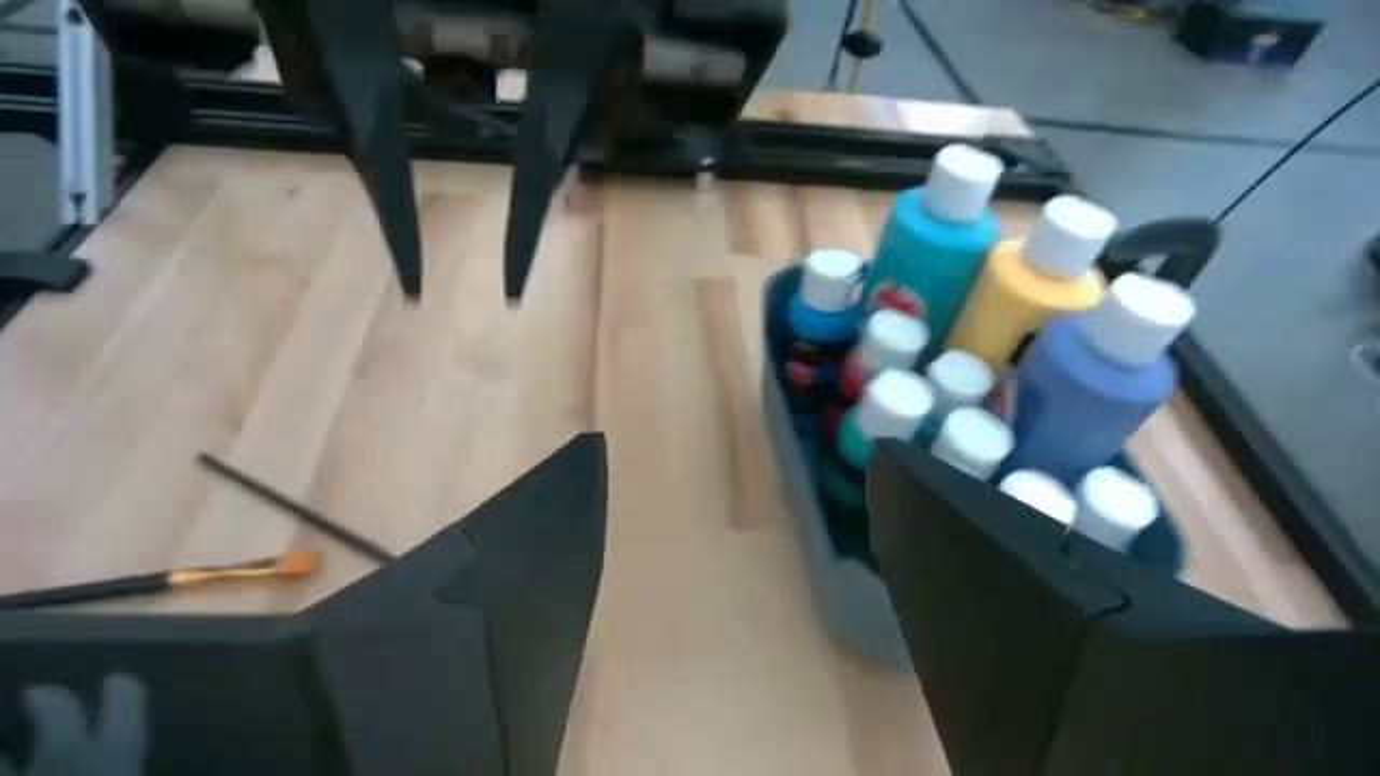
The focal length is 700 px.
The tall blue bottle at column 1094, row 373 width? Round it.
2 in
What does the tall blue bottle at column 1094, row 373 measure lengthwise? Round it.
4 in
Please estimate how far the tall blue bottle at column 1094, row 373 lies from the paintbrush at column 290, row 567. Round it.
14 in
For the paintbrush at column 290, row 567 and the tall blue bottle at column 1094, row 373, whose distance to the camera is larger?
the paintbrush
